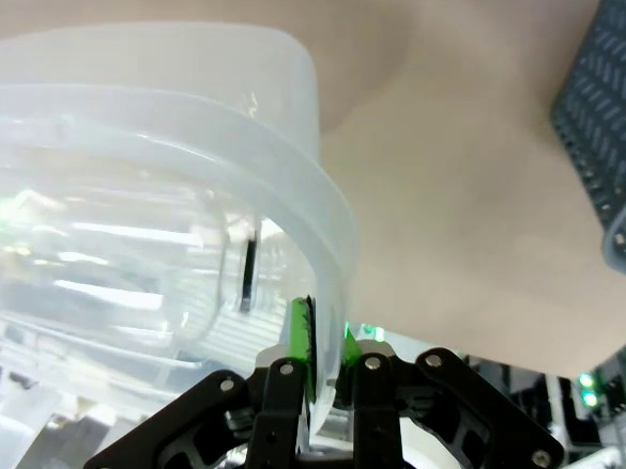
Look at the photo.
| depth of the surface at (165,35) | 23.1cm |
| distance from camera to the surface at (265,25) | 22.2cm |
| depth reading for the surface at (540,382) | 195.0cm |
